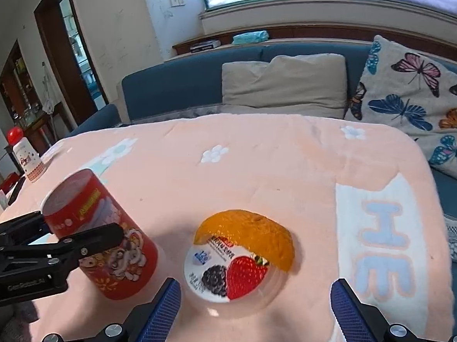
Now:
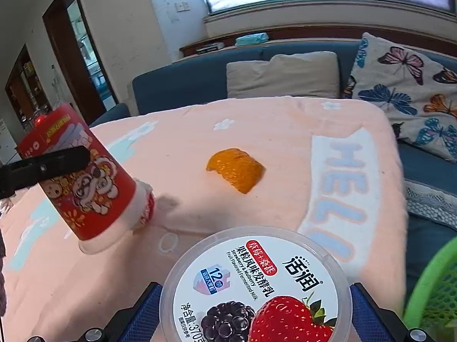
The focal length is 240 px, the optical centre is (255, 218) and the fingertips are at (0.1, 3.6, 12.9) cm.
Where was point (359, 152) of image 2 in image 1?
[400, 218]
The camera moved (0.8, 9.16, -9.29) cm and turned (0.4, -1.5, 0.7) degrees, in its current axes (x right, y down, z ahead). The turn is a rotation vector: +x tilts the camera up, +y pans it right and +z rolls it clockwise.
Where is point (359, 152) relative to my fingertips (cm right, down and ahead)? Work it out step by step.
Match in image 1: (400, 218)
Lens distortion: too large to triangulate
Depth by eye ≈ 30.1 cm
Right of the camera ≈ 14.5 cm
Down from the camera ≈ -9.2 cm
Offset = (right, down, depth) − fingertips = (14.5, -9.2, 30.1) − (0.1, 3.6, 12.9) = (14.4, -12.8, 17.2) cm
Between the fingers? no
